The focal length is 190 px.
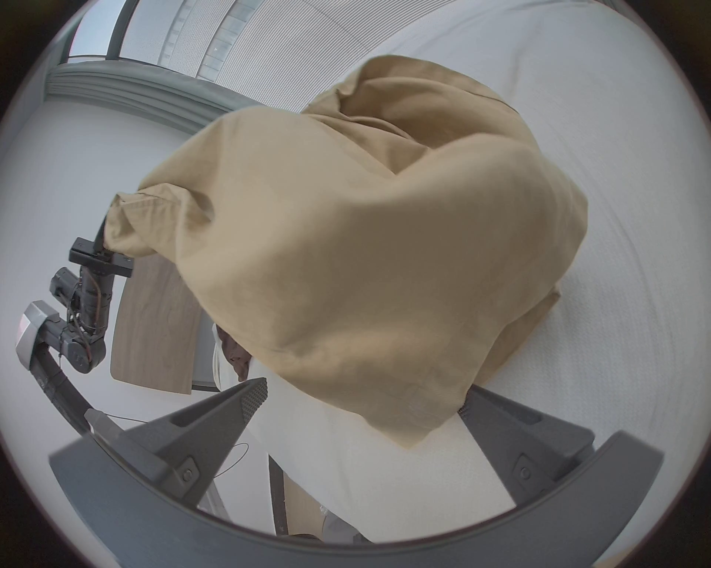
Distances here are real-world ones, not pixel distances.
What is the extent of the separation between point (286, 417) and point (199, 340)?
0.761 m

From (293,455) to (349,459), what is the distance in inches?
4.35

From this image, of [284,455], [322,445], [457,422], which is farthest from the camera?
[284,455]

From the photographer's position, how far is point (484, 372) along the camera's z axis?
0.092 metres

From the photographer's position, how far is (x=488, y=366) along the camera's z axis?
0.092m

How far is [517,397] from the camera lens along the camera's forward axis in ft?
0.244

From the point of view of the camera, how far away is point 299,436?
19.3 cm

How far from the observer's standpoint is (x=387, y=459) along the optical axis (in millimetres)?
114

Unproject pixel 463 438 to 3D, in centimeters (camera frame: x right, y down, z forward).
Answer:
(6.6, 9.3, 8.7)

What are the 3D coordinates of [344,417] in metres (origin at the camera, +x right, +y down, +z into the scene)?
(-0.010, 0.123, 0.156)

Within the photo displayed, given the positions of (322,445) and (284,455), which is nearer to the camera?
(322,445)

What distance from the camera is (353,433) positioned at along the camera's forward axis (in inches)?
5.64

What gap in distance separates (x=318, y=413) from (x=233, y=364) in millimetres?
324

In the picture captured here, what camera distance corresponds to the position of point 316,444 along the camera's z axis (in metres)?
0.170

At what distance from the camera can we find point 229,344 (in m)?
0.431

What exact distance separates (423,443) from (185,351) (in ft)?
3.162

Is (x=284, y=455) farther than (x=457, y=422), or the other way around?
(x=284, y=455)

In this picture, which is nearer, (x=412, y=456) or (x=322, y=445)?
(x=412, y=456)

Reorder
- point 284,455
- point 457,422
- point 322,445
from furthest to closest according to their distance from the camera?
point 284,455 → point 322,445 → point 457,422

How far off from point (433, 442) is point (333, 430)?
104mm

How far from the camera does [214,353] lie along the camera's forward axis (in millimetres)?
670

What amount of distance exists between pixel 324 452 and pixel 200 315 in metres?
0.872

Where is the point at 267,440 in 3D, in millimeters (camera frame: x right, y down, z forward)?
(-143, 255, 245)
